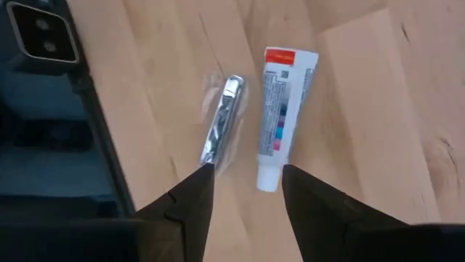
Q1. Would the gripper still be short of the white tube seen at [291, 62] after advancing 5 inches in the direction it points? Write 1 for yes and 0 for no.
A1. 0

Q2. The gripper must shift which way to line up with the white tube seen at [291, 62], left or right?
A2. Right.

